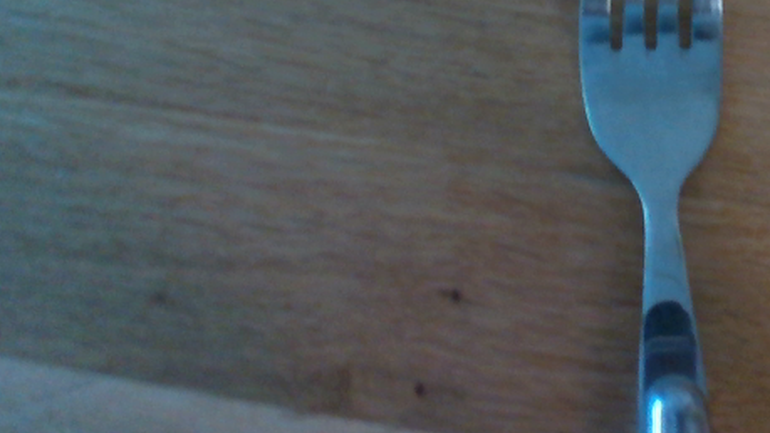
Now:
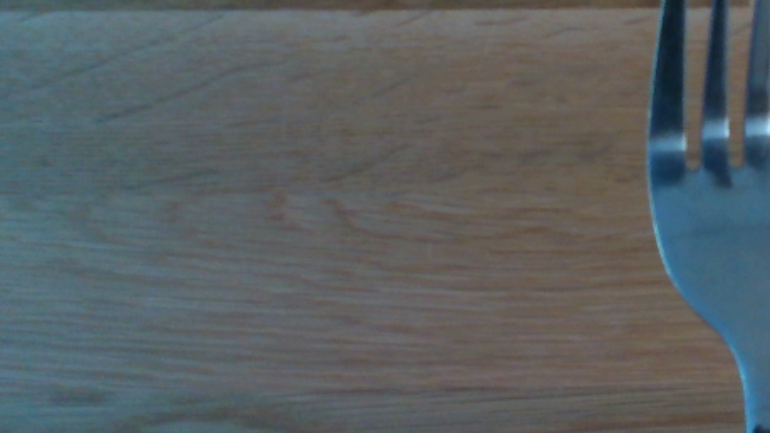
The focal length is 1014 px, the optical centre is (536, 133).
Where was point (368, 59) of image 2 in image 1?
out of view
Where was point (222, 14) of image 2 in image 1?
[91, 377]
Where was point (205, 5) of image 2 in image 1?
[69, 359]
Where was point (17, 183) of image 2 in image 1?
out of view
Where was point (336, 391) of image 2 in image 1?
out of view
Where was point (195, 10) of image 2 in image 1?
[53, 365]
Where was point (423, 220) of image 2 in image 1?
out of view
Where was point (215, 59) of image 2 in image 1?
out of view
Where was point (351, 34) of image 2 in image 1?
out of view
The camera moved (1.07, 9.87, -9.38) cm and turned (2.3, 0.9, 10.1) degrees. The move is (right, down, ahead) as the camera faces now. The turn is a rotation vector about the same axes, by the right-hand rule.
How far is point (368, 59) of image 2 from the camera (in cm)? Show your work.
In image 1: out of view, so can't triangulate
Depth by eye: about 27.6 cm
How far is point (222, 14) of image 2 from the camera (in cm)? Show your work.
In image 1: (91, 377)
Lens distortion: small
With the camera's turn undone = (91, 377) rotated by (-2.3, -0.9, -10.1) degrees = (121, 500)
Shift in y = 500 - 14 = 486 px
Pixels from centre = 500 - 133 = 367 px
Depth = (focal length * move down - pixels from centre * move ahead) / shift = (1014 * 9.87 - 367 * (-9.38)) / 486 = (10008.18 - (-3442.46)) / 486 = 13450.64 / 486 = 27.7 cm
